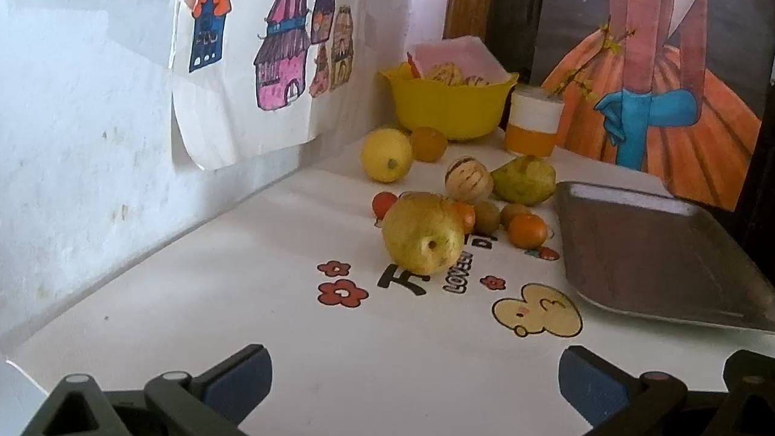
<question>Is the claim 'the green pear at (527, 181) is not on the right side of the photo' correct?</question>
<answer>no</answer>
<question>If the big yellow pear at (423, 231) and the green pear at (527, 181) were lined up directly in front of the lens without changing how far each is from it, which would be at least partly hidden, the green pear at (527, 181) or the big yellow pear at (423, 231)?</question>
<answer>the green pear</answer>
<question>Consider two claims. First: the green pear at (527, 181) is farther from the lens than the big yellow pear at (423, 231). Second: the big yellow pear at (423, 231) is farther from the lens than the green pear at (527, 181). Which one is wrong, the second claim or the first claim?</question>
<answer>the second claim</answer>
